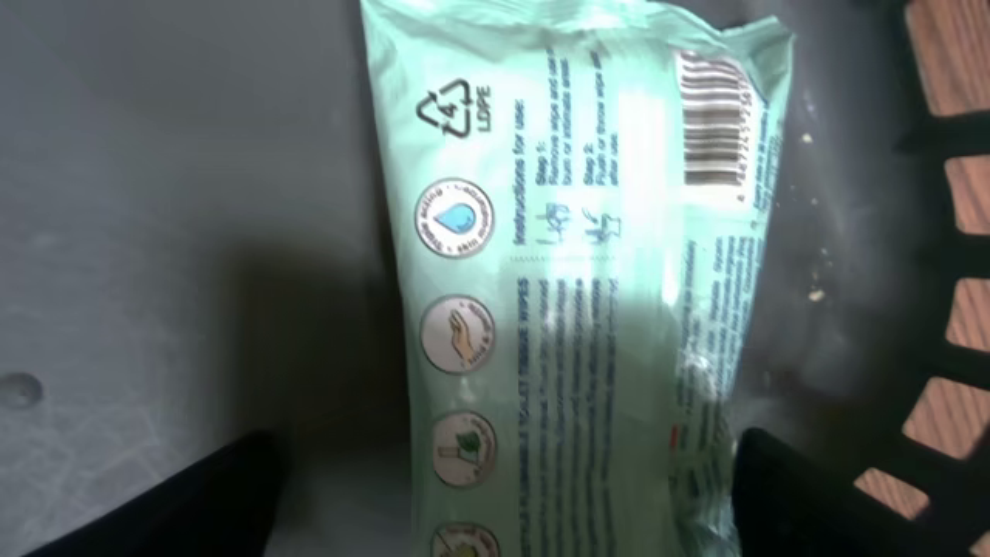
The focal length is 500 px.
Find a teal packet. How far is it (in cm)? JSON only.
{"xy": [579, 115], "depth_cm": 7.6}
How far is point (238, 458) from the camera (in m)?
0.083
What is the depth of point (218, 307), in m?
0.090
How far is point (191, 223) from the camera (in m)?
0.087
